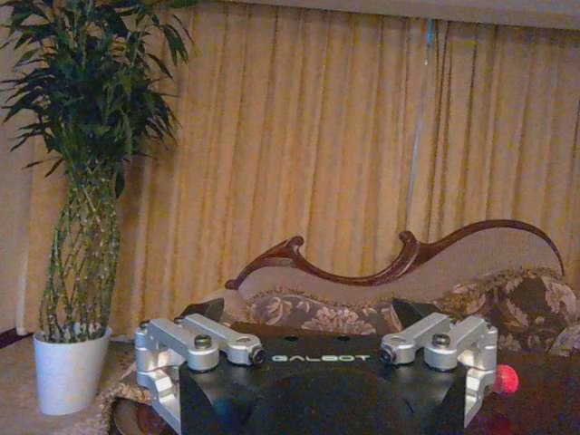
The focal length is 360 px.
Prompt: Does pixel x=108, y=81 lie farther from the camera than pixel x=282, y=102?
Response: No.

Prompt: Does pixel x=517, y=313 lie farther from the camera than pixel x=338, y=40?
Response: No.

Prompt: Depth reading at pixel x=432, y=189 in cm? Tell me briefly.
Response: From the viewpoint of this photo, pixel x=432, y=189 is 229 centimetres away.

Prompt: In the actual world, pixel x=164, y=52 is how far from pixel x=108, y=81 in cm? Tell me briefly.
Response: Pixel x=164, y=52 and pixel x=108, y=81 sit about 84 centimetres from each other.

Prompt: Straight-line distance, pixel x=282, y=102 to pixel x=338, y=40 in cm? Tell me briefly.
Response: The distance separating pixel x=282, y=102 and pixel x=338, y=40 is roughly 54 centimetres.

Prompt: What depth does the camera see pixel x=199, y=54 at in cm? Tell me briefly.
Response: Pixel x=199, y=54 sits 231 centimetres from the camera.

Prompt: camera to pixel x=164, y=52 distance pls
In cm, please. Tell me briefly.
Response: From the lens, pixel x=164, y=52 is about 230 centimetres away.

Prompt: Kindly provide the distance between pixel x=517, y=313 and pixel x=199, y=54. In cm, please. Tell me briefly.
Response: The Euclidean distance from pixel x=517, y=313 to pixel x=199, y=54 measures 228 centimetres.

